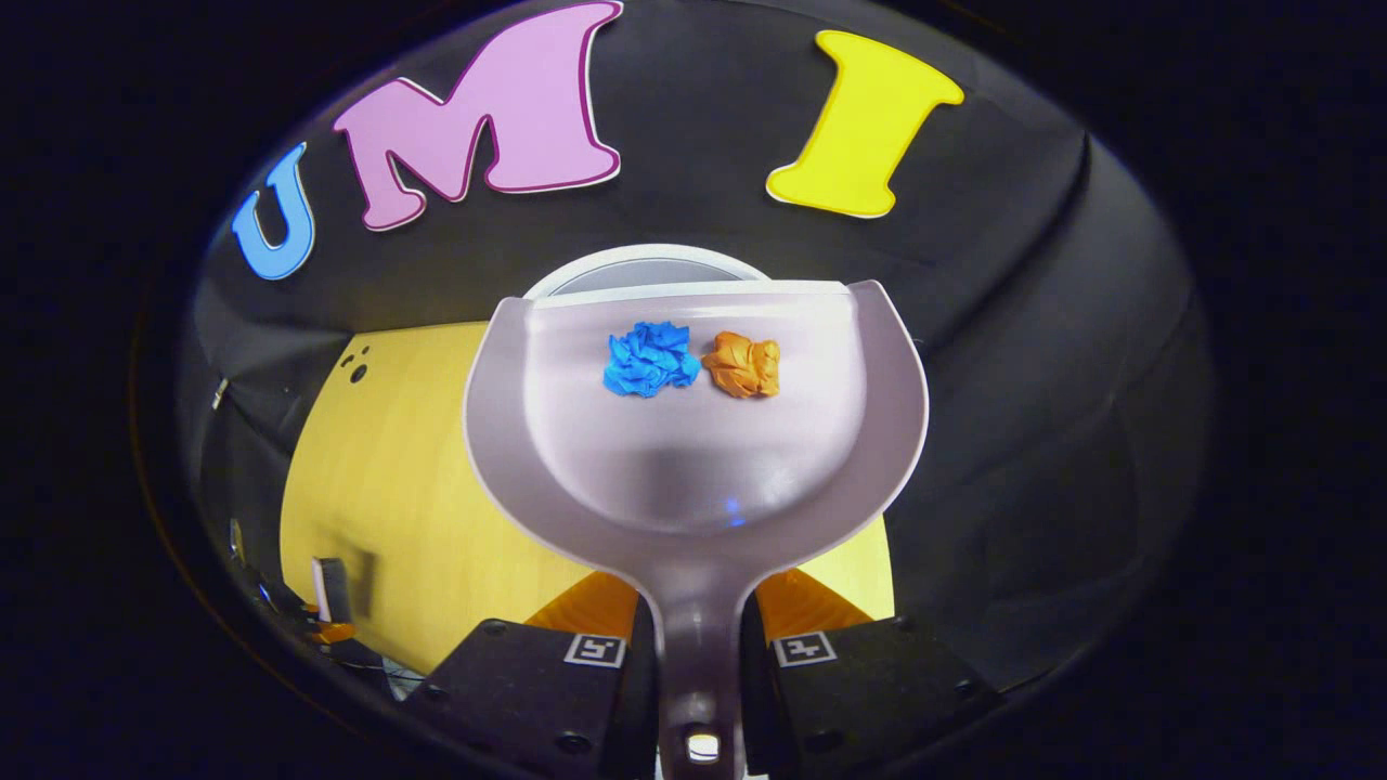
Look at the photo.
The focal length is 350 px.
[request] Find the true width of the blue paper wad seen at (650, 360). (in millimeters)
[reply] 44 millimeters.
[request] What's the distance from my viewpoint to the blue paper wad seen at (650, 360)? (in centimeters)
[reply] 16.2 centimeters.
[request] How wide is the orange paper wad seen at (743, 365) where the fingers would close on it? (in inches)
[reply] 1.4 inches.
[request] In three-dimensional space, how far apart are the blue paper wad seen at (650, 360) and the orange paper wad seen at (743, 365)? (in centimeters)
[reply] 4.4 centimeters.
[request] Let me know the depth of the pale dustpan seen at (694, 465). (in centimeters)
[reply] 15.6 centimeters.
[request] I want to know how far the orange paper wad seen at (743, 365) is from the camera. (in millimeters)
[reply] 156 millimeters.
